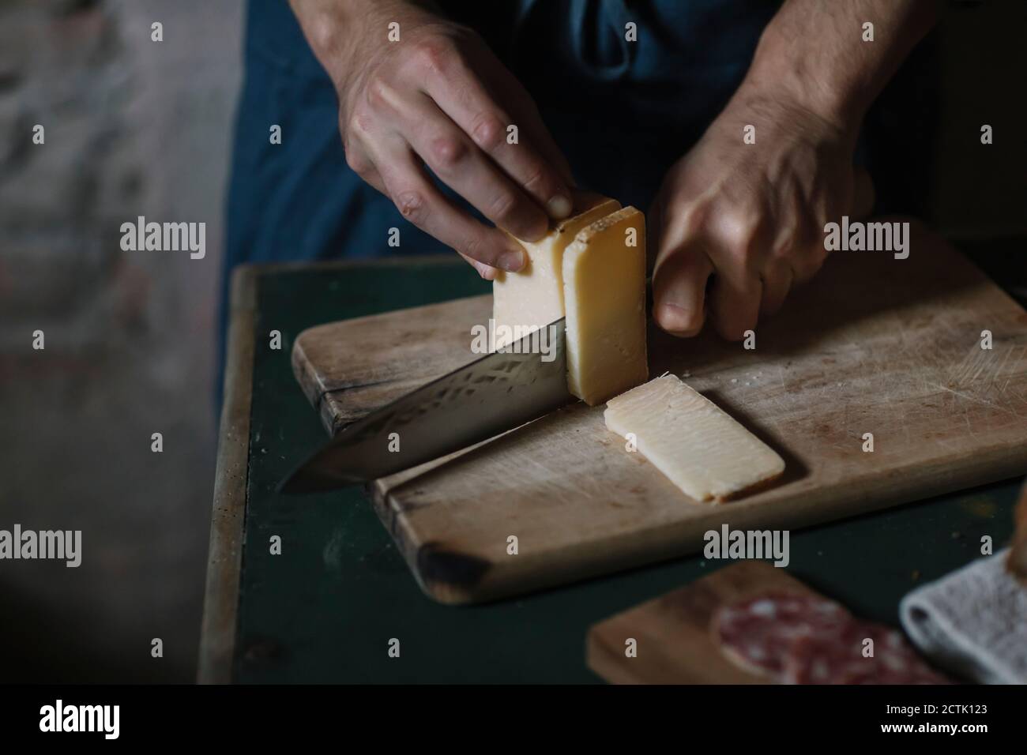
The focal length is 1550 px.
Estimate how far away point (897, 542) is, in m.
0.71
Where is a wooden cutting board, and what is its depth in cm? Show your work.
Pixel: (682, 631)
Edge pixels: (594, 670), (797, 580)
Apparent size = √((797 − 594)² + (670 − 580)²) = 222 px
Physical size ≈ 9.2 cm
Depth = focal length × physical size / apparent size = 1550 × 9.2 / 222 = 64.2 cm
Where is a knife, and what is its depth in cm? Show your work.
Pixel: (444, 414)
Edge pixels: (280, 492), (565, 358)
Apparent size = √((565 − 280)² + (492 − 358)²) = 315 px
Physical size ≈ 15.0 cm
Depth = focal length × physical size / apparent size = 1550 × 15.0 / 315 = 73.8 cm
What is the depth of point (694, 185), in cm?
81.1
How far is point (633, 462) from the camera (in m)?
0.73
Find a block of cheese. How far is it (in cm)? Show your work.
Pixel: (606, 306)
Edge pixels: (600, 403), (612, 214)
Apparent size = √((612 − 600)² + (403 − 214)²) = 189 px
Physical size ≈ 9.4 cm
Depth = focal length × physical size / apparent size = 1550 × 9.4 / 189 = 77.1 cm
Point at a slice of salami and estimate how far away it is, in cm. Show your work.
Pixel: (853, 662)
Edge pixels: (788, 658), (946, 680)
Apparent size = √((946 − 788)² + (680 − 658)²) = 160 px
Physical size ≈ 6.4 cm
Depth = focal length × physical size / apparent size = 1550 × 6.4 / 160 = 62.0 cm
